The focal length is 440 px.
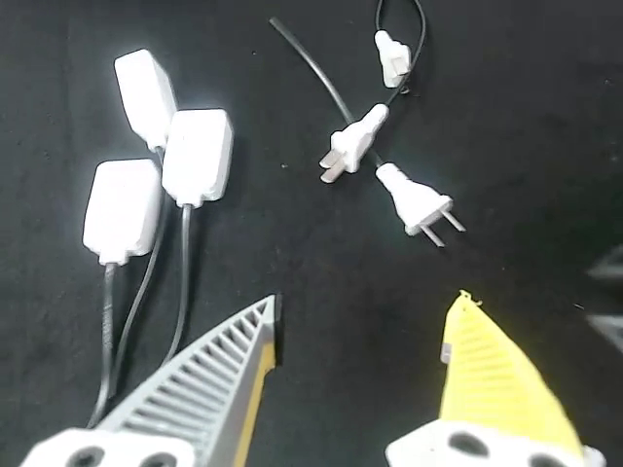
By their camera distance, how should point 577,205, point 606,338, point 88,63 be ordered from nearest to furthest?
1. point 606,338
2. point 577,205
3. point 88,63

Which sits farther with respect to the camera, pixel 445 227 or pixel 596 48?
pixel 596 48

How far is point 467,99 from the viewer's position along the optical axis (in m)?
0.247

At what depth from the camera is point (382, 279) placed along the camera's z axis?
0.211 meters

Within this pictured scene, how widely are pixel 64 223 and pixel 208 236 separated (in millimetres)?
81

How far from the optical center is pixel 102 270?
0.746ft

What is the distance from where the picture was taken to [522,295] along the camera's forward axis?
0.202m

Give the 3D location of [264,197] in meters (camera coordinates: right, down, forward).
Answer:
(-0.019, -0.016, 0.235)

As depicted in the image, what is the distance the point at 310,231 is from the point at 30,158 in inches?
6.79

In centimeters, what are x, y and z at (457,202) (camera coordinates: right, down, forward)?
(7.8, -1.2, 22.3)

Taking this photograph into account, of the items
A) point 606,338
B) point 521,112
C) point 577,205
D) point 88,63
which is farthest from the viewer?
point 88,63

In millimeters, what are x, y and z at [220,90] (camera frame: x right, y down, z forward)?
(-48, -82, 266)

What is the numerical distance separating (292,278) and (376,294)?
0.134 feet

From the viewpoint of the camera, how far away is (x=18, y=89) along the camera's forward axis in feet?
0.931

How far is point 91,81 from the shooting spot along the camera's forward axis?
0.280m

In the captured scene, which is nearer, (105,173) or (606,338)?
(606,338)

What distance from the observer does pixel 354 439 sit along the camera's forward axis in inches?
7.29

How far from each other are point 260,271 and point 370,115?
0.100m

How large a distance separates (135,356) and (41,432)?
0.169 ft

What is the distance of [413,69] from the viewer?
258mm

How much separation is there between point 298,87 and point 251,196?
0.247 feet

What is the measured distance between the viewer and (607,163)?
224 millimetres

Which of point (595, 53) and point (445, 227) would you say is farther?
point (595, 53)
